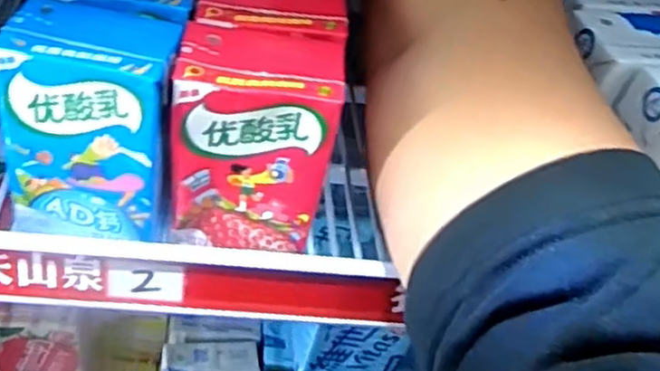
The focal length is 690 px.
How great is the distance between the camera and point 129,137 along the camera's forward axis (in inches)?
10.37

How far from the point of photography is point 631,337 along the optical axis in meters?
0.22

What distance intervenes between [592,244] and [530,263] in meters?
0.02

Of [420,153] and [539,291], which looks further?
[420,153]

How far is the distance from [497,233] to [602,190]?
0.119ft

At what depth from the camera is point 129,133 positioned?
0.859 ft

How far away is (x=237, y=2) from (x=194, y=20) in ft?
0.08

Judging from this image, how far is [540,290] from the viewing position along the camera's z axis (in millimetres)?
235

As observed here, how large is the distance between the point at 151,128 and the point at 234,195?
0.168ft

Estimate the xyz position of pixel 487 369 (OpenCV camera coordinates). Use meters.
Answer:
(0.051, 0.061, 0.238)

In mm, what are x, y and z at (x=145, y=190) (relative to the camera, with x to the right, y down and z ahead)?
(-77, 2, 280)

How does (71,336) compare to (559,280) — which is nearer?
(559,280)

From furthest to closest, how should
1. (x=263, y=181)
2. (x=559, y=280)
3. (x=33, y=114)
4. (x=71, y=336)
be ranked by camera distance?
(x=71, y=336) > (x=263, y=181) > (x=33, y=114) > (x=559, y=280)

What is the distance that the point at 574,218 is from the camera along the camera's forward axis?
9.49 inches

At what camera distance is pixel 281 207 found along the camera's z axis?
0.30 meters

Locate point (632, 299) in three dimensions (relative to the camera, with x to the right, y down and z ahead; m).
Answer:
(0.091, 0.035, 0.228)

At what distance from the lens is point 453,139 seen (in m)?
0.27

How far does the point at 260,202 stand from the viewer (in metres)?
0.30

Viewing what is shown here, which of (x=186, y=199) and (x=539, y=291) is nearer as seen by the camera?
(x=539, y=291)

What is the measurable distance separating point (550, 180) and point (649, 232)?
34 millimetres

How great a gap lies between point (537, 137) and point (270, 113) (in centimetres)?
9.6

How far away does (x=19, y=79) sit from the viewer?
0.818ft

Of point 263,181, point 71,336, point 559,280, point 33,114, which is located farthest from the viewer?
point 71,336
